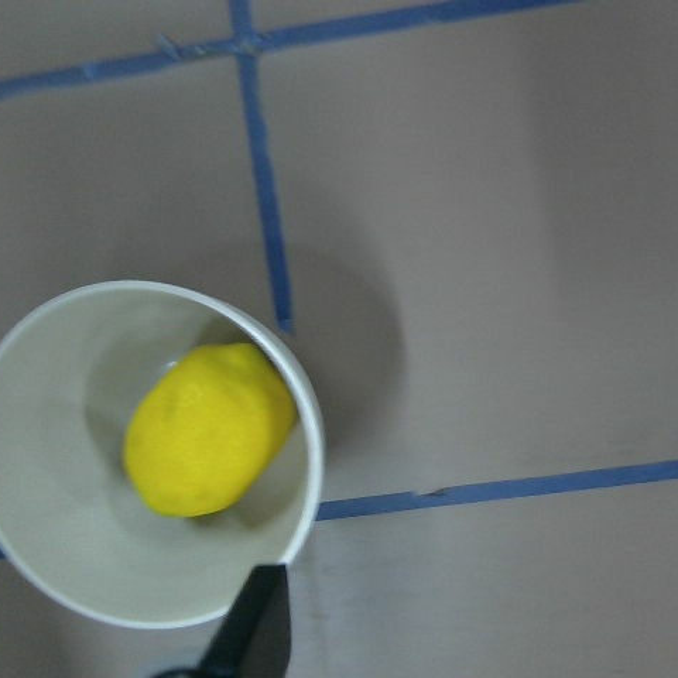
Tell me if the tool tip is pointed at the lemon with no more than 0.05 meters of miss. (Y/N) N.
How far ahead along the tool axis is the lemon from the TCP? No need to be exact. 0.13 meters.
